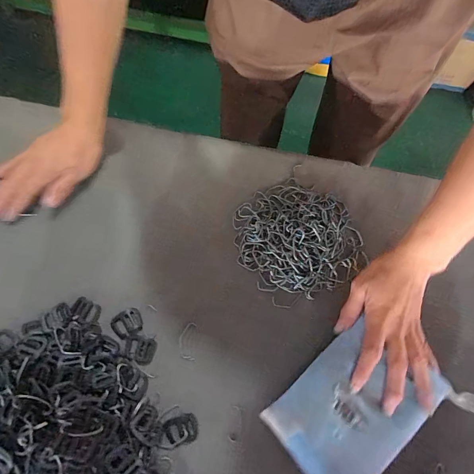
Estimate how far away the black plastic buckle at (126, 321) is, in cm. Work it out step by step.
Edges: (111, 328), (141, 316)
True span: about 3.7 cm
Span in the image = sqrt((141 - 111)^2 + (328 - 316)^2) = 32 px
Focal length: about 310 px
Depth = focal length * true span / span in the image = 310 * 3.7 / 32 = 35.8 cm
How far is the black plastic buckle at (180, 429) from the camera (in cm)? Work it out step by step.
Edges: (160, 430), (198, 430)
True span: about 3.9 cm
Span in the image = 198 - 160 = 38 px
Depth = focal length * true span / span in the image = 310 * 3.9 / 38 = 31.8 cm
